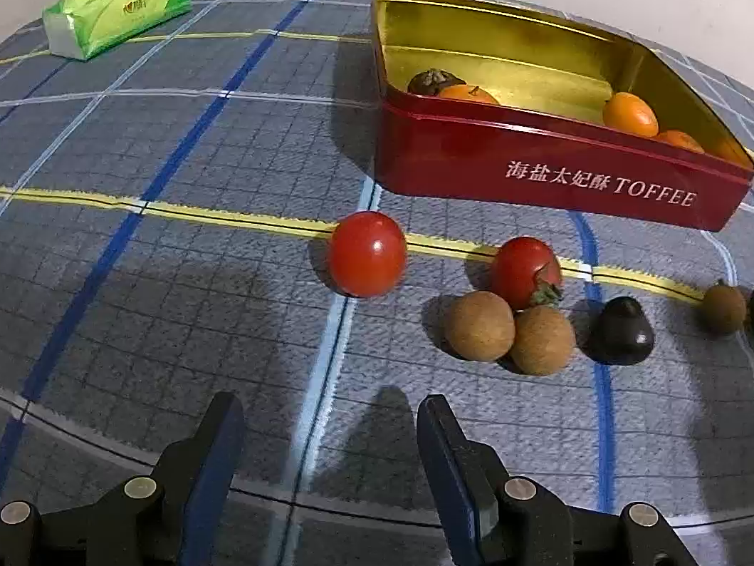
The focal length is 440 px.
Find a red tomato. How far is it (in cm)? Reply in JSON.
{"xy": [367, 242], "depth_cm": 14.7}
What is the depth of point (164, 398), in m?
0.140
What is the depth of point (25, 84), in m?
0.308
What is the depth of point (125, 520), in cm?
6.4
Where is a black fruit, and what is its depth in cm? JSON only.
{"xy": [619, 339], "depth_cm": 13.4}
